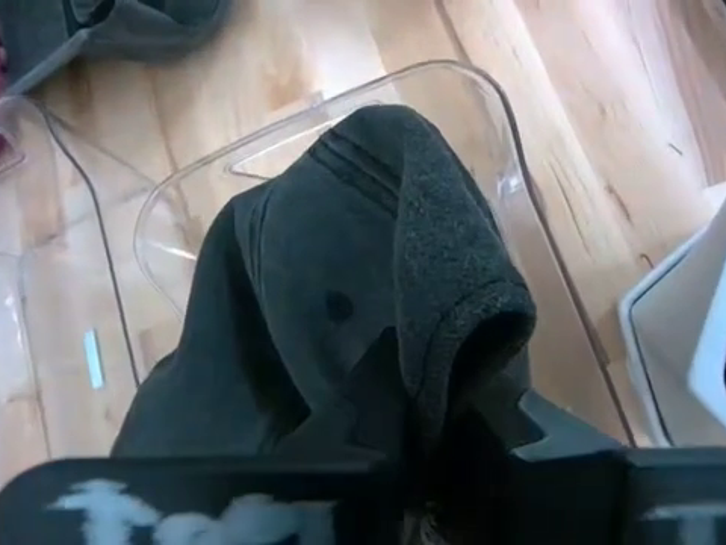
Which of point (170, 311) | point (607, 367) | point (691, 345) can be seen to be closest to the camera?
point (691, 345)

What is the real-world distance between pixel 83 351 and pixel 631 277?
1.173 ft

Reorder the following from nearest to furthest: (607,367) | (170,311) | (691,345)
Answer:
1. (691,345)
2. (607,367)
3. (170,311)

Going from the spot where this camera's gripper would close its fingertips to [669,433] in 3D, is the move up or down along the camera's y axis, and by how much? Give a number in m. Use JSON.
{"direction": "down", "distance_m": 0.056}

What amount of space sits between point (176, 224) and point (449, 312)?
11.96 inches

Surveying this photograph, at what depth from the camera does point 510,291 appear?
0.08m

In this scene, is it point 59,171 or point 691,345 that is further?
point 59,171

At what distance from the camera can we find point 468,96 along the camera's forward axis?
29.6 cm

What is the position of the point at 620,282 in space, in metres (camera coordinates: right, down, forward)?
(0.136, 0.005, 0.254)

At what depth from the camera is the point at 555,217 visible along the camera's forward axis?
0.884 ft

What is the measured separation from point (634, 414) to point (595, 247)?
88 mm

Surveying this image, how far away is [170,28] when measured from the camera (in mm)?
351

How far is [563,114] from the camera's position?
27.7 cm

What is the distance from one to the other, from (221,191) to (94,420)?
0.588ft

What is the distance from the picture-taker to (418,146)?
0.361 feet

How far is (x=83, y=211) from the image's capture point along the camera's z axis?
37.3 centimetres

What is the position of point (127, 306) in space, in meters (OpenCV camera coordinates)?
(-0.164, 0.024, 0.347)

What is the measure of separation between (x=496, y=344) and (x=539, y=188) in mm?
214

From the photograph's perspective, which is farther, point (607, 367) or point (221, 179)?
point (221, 179)

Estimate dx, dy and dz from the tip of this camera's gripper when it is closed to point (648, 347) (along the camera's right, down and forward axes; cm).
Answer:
(12.2, 1.8, 12.0)

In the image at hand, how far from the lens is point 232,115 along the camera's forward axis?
0.35 meters

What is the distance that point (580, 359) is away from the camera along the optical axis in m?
0.25

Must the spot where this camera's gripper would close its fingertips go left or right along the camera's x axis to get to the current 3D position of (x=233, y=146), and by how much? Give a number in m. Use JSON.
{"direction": "left", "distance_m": 0.103}

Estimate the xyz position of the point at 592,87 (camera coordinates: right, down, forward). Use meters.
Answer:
(0.131, -0.106, 0.275)

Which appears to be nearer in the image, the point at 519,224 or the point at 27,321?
the point at 519,224

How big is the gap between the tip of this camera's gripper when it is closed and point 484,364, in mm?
28
